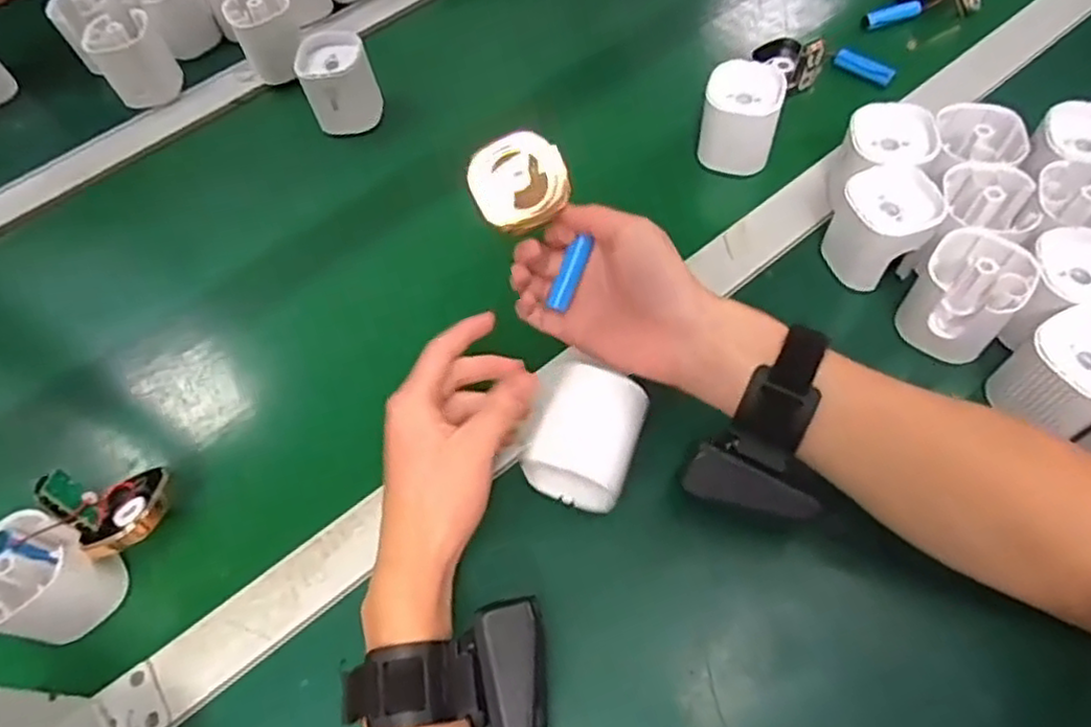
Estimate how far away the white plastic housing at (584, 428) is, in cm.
40.8
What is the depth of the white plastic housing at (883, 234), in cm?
46.9
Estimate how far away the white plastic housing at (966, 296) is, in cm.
43.3
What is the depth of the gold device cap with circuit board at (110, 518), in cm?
40.9
